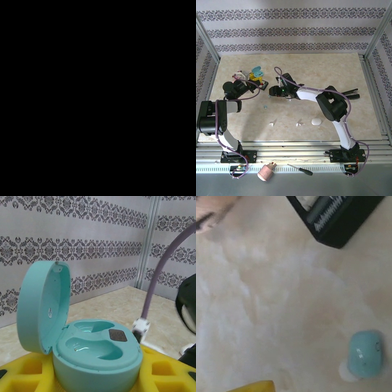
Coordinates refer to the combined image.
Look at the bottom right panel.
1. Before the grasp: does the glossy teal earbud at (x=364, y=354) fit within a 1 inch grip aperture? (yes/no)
Yes.
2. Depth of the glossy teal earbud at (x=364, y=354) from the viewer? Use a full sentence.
The glossy teal earbud at (x=364, y=354) sits 5.0 inches from the camera.
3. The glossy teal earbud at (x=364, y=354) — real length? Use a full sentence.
The estimate for the length of the glossy teal earbud at (x=364, y=354) is 0.8 inches.
